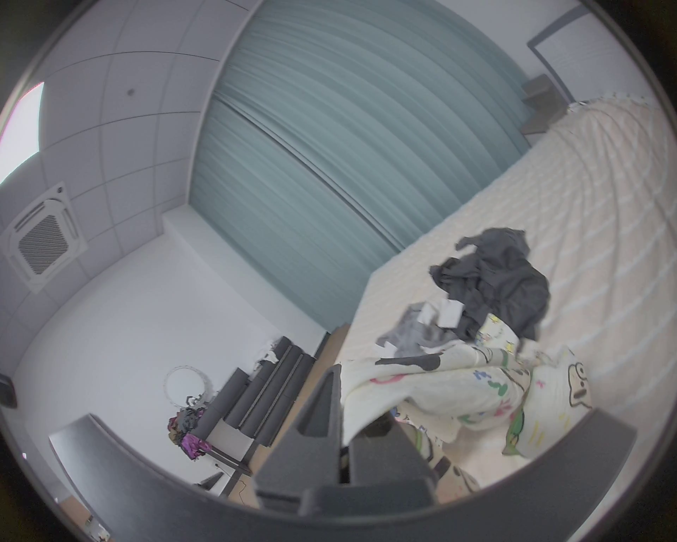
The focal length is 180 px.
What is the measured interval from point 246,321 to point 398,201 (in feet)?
7.542

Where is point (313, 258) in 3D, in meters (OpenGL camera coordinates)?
(-0.256, 0.131, -1.928)

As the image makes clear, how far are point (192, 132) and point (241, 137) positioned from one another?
0.778m

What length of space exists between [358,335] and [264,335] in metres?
1.832

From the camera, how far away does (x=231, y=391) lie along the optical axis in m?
1.470

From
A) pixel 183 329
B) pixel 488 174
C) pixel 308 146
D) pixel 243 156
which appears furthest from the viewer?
pixel 183 329

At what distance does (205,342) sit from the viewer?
5.972ft

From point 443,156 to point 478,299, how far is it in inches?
45.51

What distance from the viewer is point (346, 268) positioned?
1.851 m

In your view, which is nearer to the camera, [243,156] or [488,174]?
[488,174]

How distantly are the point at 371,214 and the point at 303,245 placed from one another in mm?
792

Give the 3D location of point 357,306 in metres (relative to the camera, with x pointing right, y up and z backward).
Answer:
(0.221, -0.419, -2.101)

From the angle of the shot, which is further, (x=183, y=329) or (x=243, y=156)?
(x=183, y=329)

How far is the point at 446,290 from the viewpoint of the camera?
1.926 ft

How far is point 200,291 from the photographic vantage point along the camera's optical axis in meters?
2.087

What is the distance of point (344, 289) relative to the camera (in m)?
2.014

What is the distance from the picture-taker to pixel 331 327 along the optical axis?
8.117 ft

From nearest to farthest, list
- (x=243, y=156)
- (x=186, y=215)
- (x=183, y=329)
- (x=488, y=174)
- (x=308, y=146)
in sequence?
(x=488, y=174) → (x=308, y=146) → (x=243, y=156) → (x=183, y=329) → (x=186, y=215)

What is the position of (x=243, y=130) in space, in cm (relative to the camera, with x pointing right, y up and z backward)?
(-92.2, 136.3, -137.1)

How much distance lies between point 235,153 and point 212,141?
432mm

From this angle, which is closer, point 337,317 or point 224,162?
point 224,162

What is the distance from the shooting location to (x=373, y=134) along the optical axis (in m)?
1.123

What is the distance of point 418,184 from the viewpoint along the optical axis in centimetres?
121.3
